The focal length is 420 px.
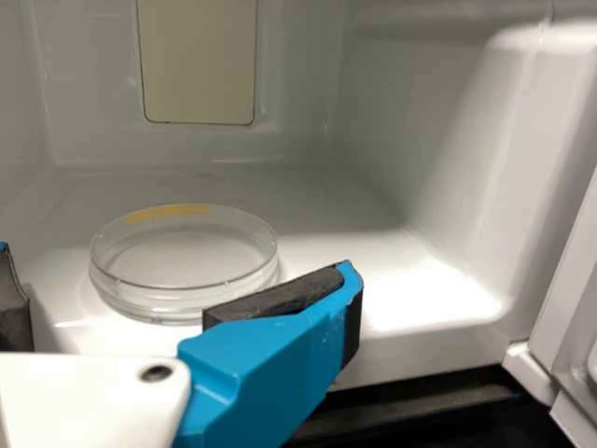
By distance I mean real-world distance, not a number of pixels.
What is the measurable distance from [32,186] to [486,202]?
0.347 metres

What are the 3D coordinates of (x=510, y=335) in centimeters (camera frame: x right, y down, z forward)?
(11.8, 6.3, 23.2)

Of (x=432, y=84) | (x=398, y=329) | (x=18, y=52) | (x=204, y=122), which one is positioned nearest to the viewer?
(x=398, y=329)

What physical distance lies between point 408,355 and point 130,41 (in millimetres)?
352

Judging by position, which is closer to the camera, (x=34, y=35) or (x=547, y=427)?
(x=547, y=427)

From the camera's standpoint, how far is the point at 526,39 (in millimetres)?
206

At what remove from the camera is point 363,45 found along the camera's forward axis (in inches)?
15.27

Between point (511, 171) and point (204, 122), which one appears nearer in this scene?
point (511, 171)

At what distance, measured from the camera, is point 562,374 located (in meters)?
0.197

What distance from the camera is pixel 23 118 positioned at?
0.356m

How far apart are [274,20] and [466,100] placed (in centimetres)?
23.2

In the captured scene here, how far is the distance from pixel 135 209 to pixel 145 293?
0.146 metres

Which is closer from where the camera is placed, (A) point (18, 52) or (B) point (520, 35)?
(B) point (520, 35)

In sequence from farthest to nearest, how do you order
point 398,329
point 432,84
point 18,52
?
point 18,52 > point 432,84 > point 398,329

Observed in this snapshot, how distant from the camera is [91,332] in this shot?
189 mm

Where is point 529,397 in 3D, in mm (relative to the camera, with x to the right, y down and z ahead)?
(130, 98, 234)

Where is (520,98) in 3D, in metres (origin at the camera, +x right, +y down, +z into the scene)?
(0.112, -0.061, 0.210)

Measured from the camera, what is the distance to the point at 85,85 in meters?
0.387

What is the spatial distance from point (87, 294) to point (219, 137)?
0.259 metres

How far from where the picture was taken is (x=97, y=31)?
372mm

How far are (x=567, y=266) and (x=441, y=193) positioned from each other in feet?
0.307

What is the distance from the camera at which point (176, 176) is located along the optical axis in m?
0.401

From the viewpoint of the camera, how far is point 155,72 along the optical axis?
1.309 ft
